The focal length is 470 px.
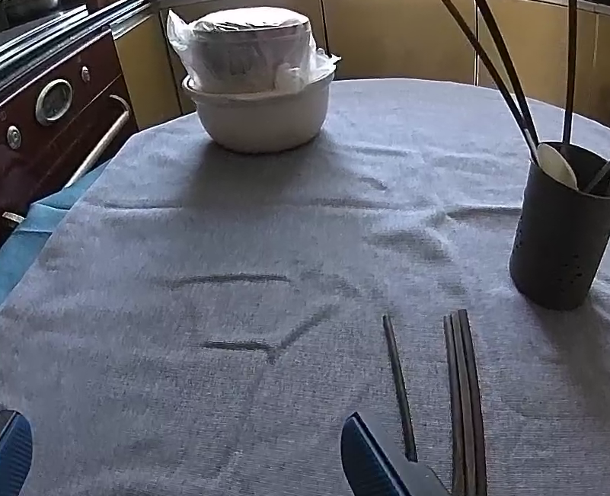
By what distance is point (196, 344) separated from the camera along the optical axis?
312mm

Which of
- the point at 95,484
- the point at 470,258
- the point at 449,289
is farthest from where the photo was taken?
the point at 470,258

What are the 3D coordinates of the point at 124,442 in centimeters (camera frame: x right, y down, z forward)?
(-10.5, 11.8, 24.9)

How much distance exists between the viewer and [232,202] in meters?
0.457

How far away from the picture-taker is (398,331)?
317 mm

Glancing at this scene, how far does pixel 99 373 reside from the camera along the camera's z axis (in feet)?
0.954

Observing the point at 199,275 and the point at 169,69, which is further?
the point at 169,69

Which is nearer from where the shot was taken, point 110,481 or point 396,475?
point 396,475

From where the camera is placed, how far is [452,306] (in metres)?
0.335

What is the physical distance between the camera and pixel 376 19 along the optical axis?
1.116 m

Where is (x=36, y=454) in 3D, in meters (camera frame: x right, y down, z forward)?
(-0.163, 0.130, 0.237)

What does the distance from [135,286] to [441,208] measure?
0.288m

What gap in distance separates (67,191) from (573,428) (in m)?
0.544

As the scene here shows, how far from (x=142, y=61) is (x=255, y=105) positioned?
2.029 ft

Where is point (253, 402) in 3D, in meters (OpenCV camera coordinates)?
(-0.029, 0.094, 0.274)

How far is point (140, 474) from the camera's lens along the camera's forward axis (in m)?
0.232

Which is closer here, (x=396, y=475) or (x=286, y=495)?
(x=396, y=475)

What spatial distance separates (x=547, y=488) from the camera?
21.9 centimetres

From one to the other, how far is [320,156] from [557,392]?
0.354 m

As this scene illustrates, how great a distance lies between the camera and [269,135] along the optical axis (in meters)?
0.514

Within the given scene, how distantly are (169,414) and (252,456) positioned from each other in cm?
6.1

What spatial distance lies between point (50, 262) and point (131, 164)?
0.634ft

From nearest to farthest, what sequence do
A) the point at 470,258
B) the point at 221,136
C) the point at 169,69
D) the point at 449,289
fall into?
1. the point at 449,289
2. the point at 470,258
3. the point at 221,136
4. the point at 169,69
